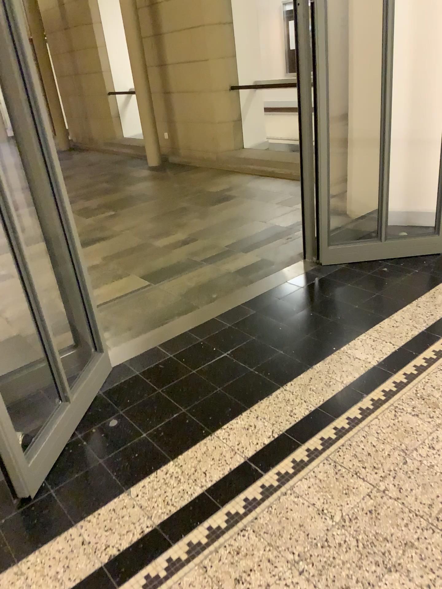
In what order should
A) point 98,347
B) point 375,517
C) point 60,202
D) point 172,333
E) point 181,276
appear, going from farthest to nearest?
point 181,276 → point 172,333 → point 98,347 → point 60,202 → point 375,517

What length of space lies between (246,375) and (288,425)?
405mm

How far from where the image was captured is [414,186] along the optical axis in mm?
3703

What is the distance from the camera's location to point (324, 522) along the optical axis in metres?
1.56

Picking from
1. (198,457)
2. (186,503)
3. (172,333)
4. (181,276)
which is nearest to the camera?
(186,503)

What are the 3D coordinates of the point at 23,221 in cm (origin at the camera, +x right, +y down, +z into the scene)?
(-71, -24, 177)

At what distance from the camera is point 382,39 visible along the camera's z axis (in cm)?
271

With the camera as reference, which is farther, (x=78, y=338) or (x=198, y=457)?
(x=78, y=338)

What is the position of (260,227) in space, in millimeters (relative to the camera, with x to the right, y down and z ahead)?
(345, -518, 4211)

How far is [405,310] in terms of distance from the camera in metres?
2.65

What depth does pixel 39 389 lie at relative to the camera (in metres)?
2.10

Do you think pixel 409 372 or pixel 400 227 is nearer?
pixel 409 372

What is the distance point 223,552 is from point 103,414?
0.88 m

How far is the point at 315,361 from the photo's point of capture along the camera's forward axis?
7.70ft

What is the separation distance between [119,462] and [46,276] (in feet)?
2.59

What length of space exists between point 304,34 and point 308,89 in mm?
298

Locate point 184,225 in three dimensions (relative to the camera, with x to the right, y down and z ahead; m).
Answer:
(-0.33, -0.57, 4.50)

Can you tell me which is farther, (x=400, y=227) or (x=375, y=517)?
(x=400, y=227)

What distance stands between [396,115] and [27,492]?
330 cm

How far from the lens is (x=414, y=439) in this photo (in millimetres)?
1828

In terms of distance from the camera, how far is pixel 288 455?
72.3 inches

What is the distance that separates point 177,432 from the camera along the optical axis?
6.64 feet

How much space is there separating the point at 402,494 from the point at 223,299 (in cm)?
166
